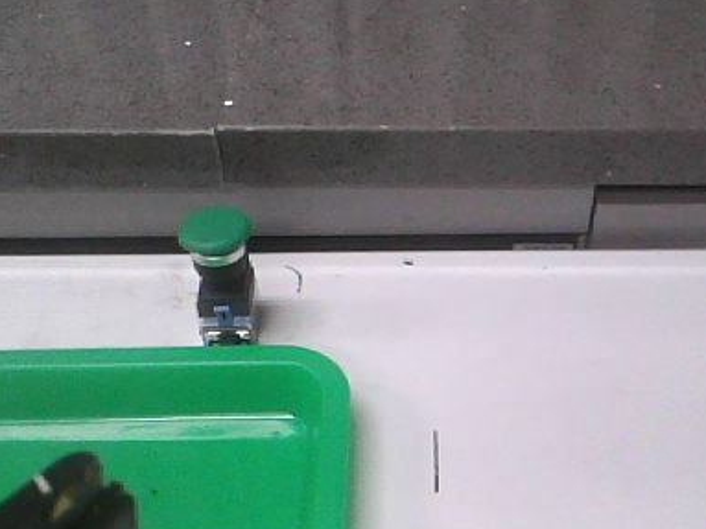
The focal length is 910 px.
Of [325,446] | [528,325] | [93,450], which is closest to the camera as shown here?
[325,446]

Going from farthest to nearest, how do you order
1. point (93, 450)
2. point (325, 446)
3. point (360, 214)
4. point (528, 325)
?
point (360, 214)
point (528, 325)
point (93, 450)
point (325, 446)

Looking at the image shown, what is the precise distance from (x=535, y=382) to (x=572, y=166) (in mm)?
131

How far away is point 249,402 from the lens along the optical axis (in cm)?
47.5

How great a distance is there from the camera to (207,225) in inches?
19.17

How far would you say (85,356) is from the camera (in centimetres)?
47.5

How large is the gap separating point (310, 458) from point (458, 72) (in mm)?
263

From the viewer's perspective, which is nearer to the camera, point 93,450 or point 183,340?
point 93,450

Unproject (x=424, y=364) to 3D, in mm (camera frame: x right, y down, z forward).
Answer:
(40, 55, 503)

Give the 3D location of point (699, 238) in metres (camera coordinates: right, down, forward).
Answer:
(0.223, -0.017, 0.574)

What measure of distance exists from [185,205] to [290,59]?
4.57 inches

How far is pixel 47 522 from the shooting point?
96mm

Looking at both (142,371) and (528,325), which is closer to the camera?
(142,371)

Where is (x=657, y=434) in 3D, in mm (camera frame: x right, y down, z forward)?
(155, 87, 457)

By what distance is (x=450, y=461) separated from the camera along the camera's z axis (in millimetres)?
451

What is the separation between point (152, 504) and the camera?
0.438m

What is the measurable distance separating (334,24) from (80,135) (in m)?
0.196

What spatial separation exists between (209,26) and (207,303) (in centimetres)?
22.6

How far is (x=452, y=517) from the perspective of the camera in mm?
426

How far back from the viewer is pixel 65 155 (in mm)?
538

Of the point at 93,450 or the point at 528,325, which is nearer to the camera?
the point at 93,450

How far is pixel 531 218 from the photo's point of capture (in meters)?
0.572

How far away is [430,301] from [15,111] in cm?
26.8
